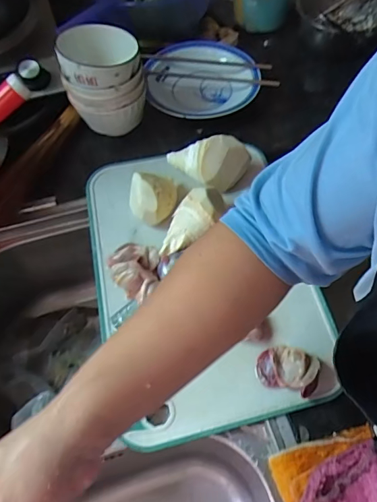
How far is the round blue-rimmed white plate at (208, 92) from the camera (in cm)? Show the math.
Edges: (146, 78), (261, 78)
Real size ~ 19.6 cm
Size in pixels = 261 - 146 = 115 px
Focal length ~ 410 px
Distance from the camera = focal length * real size / size in pixels = 410 * 19.6 / 115 = 69.9 cm
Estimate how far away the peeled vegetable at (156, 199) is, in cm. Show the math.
Edges: (152, 173), (152, 226)
Real size ~ 7.1 cm
Size in pixels = 226 - 173 = 53 px
Distance from the camera = focal length * real size / size in pixels = 410 * 7.1 / 53 = 54.9 cm
